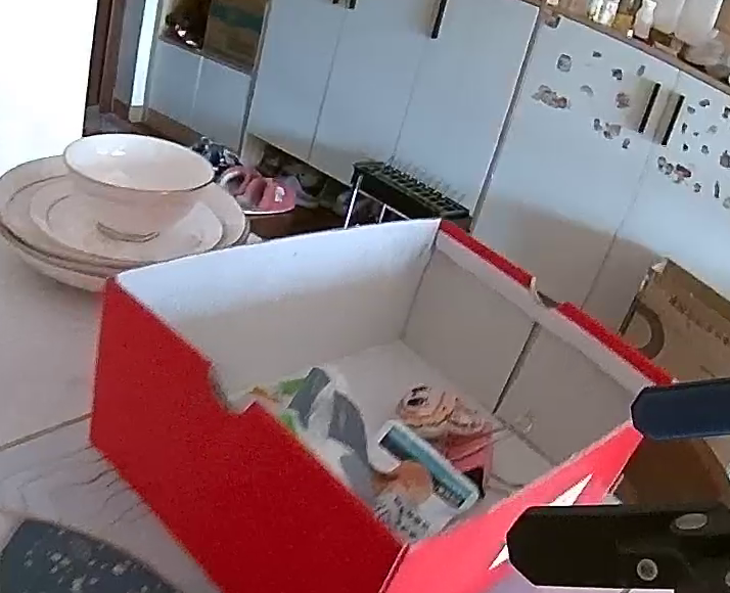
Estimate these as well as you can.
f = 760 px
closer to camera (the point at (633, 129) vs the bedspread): Not found.
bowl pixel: (127, 208)
